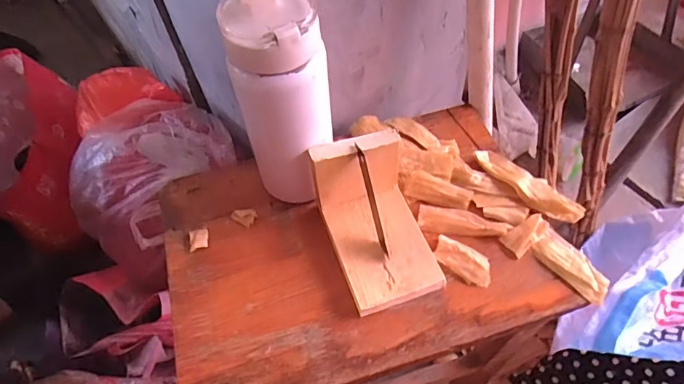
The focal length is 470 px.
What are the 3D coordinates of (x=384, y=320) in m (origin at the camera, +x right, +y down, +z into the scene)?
(0.035, 0.104, 0.381)

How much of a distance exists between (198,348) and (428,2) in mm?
386

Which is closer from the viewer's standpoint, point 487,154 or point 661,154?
point 487,154

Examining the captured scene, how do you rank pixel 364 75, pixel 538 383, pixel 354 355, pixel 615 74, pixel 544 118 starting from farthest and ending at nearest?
1. pixel 544 118
2. pixel 615 74
3. pixel 538 383
4. pixel 364 75
5. pixel 354 355

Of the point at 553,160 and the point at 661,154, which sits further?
the point at 661,154

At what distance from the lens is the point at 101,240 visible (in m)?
0.626

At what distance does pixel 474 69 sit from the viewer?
0.476 metres

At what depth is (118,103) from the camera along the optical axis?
697 millimetres

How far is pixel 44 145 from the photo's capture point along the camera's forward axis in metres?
0.712

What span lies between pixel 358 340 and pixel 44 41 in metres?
1.305

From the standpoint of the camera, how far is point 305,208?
1.464 feet

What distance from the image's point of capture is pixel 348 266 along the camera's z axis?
39.4 cm

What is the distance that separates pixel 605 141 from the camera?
686 mm

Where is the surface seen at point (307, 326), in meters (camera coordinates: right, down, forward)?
(-0.028, 0.110, 0.382)

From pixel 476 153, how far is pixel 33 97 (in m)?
0.703

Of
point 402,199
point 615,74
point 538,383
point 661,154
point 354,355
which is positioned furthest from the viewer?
point 661,154

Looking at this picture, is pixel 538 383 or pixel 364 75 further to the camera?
pixel 538 383

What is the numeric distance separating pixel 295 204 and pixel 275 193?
0.022 m

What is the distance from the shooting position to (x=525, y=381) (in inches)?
21.85

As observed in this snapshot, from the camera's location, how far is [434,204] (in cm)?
44.0

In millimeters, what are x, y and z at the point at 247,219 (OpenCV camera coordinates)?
(-89, 26, 438)

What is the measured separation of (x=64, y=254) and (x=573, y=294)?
0.807 m

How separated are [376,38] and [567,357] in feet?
1.336
